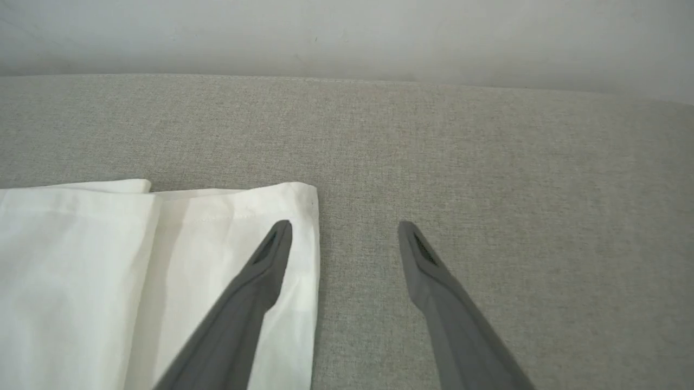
Is the spot at pixel (126,116) nearer the camera than the garment @ (136,260) is? Yes or no? No.
Work out how far the spot at pixel (345,288) is from the camera's viewpoint. Tell me briefly. Somewhere near 6.8 in.
In this photo, does the spot at pixel (152,53) lie less than 10 in from the point the shot was taken from? Yes or no? No.
Identify whichever of the spot at pixel (63,219) and the spot at pixel (126,95) lies farther from the camera. Answer in a sentence. The farther one is the spot at pixel (126,95).
